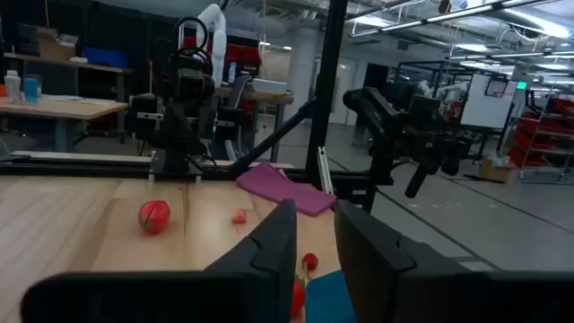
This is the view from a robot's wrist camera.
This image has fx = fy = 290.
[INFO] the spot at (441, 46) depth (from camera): 5.25 m
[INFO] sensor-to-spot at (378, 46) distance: 5.30 m
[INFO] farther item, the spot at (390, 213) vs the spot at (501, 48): the spot at (501, 48)
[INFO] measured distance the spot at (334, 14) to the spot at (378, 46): 5.16 m
